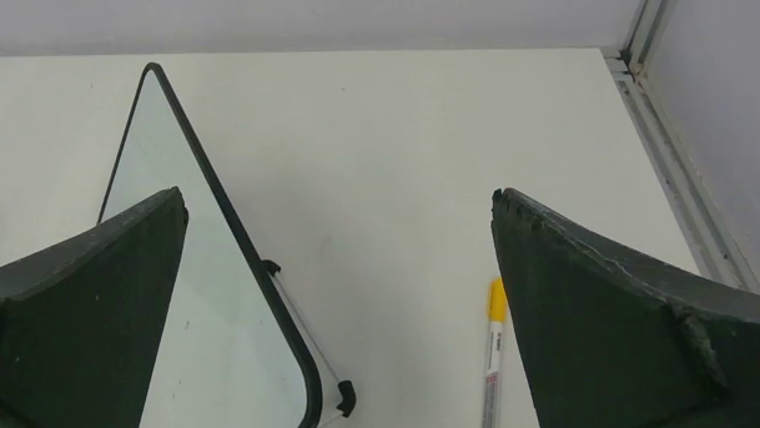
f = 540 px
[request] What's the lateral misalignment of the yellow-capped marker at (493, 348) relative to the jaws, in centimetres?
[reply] Close to 12.2 cm right.
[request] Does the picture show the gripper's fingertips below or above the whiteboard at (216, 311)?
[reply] In the picture, the gripper's fingertips are above the whiteboard at (216, 311).
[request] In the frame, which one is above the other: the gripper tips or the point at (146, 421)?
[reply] In the frame, the gripper tips are above the point at (146, 421).
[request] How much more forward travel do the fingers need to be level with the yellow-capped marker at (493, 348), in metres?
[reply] 0.059 m.
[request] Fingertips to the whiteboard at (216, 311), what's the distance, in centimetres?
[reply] I'd put it at 18.2 cm.
